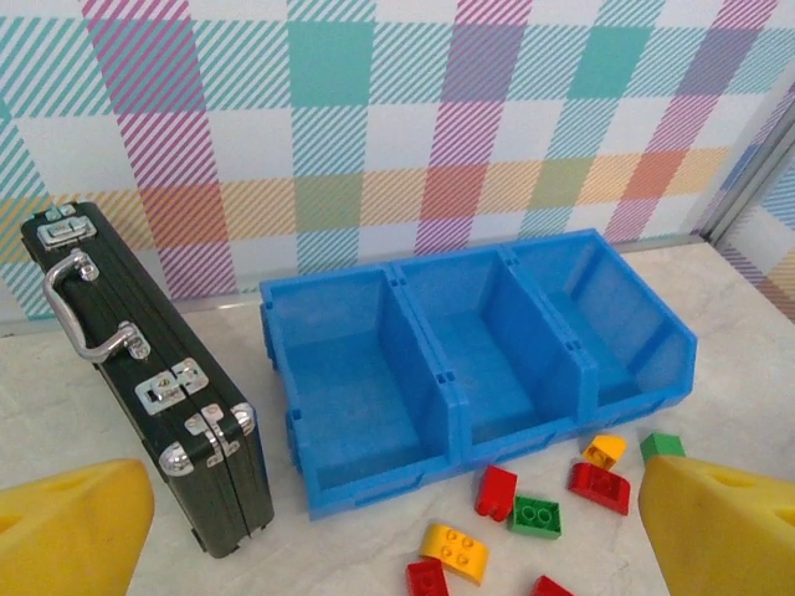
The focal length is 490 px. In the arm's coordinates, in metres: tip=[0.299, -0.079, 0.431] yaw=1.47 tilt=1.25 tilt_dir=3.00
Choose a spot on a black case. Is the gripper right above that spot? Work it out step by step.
Black case: pixel (148, 384)
Where the gripper would land: below the picture
Error right in the picture: about -0.139 m
Error up in the picture: about 0.150 m
Picture right, in the arm's axes = (cos(yaw), sin(yaw)) = (cos(1.47), sin(1.47)) = (0.101, 0.995)
Picture up, in the arm's axes = (-sin(yaw), cos(yaw)) = (-0.995, 0.101)
Move = error right * picture right + error up * picture up = -0.139 * (0.101, 0.995) + 0.150 * (-0.995, 0.101) = (-0.163, -0.123) m
Goal = tip + move = (0.299, -0.079) + (-0.163, -0.123) = (0.136, -0.202) m
Length of the move = sqrt((-0.163)^2 + (-0.123)^2) = 0.204 m
Lined up (within 0.02 m)? 0.204 >= 0.02, so no
